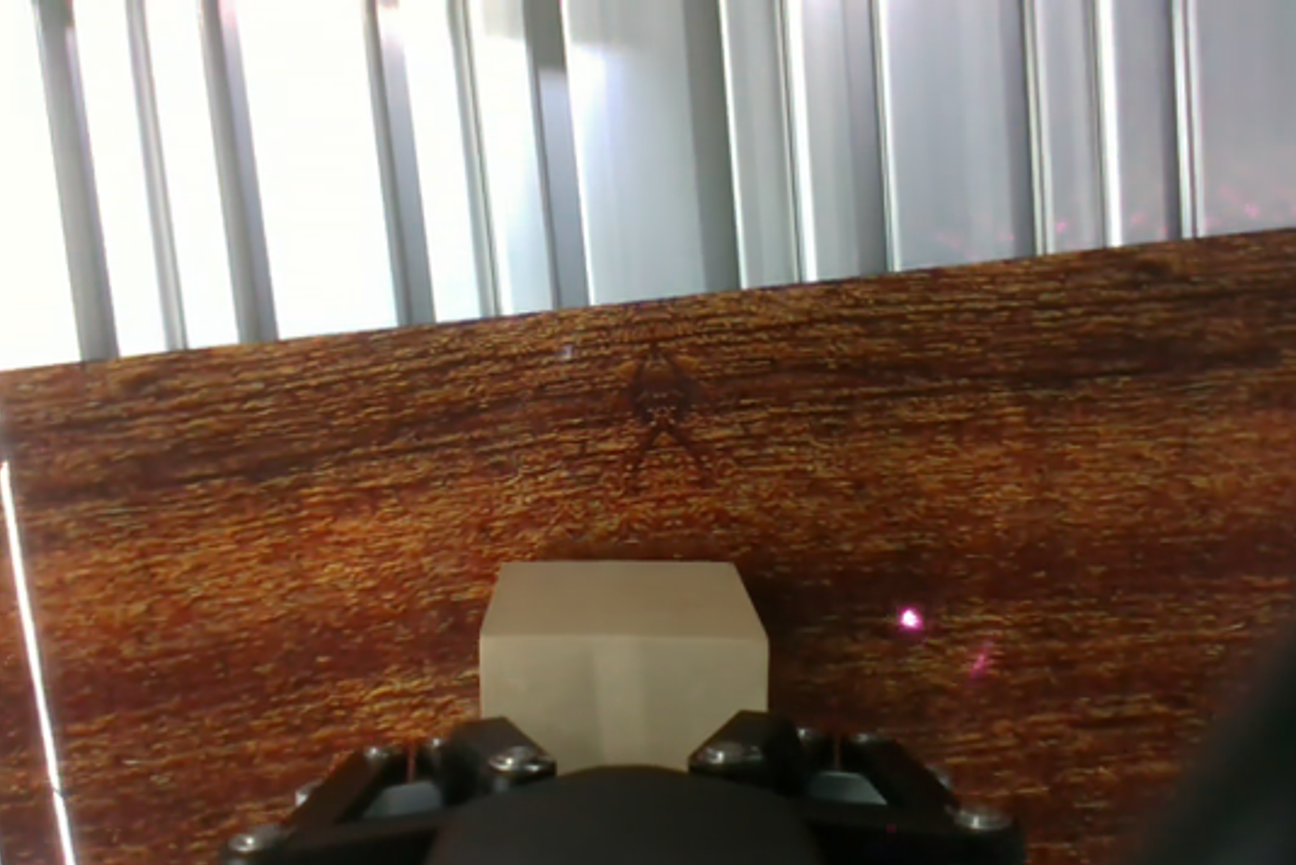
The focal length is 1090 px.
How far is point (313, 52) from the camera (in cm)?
27.7
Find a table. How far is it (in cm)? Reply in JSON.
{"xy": [1023, 461], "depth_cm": 28.8}
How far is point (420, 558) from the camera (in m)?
0.29
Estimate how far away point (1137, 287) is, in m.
0.29
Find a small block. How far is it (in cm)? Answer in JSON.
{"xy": [621, 660], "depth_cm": 19.4}
